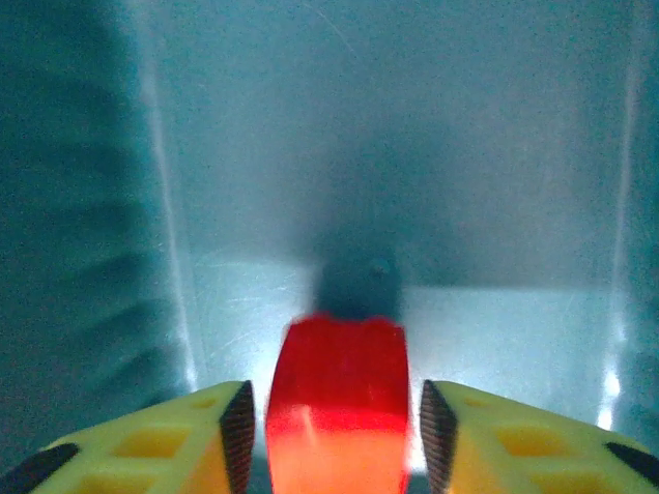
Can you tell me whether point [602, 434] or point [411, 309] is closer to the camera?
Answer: Point [602, 434].
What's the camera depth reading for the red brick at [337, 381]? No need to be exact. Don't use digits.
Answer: Nine centimetres.
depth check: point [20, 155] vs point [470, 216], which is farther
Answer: Point [470, 216].
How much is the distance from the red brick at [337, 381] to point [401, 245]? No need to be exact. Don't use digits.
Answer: Five centimetres.
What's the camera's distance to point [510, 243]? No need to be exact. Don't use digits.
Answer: Eleven centimetres.
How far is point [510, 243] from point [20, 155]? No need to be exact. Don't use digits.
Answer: Twelve centimetres.
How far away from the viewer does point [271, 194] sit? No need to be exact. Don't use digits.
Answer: Twelve centimetres.
